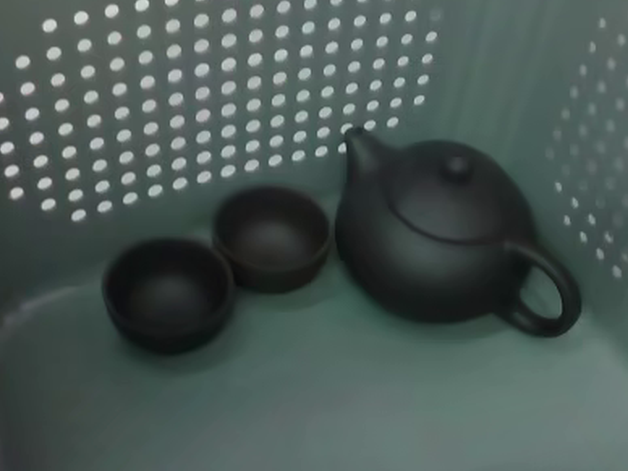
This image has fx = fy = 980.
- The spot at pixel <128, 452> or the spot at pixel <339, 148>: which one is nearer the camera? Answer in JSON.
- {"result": "spot at pixel <128, 452>"}
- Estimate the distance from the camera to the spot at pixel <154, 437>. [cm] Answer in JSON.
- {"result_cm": 34.6}
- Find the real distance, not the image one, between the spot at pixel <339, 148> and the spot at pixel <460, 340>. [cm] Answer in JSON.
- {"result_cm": 9.2}
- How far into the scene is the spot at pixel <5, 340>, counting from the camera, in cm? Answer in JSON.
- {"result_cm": 36.6}
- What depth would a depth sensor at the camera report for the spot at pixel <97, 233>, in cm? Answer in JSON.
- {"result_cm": 37.7}
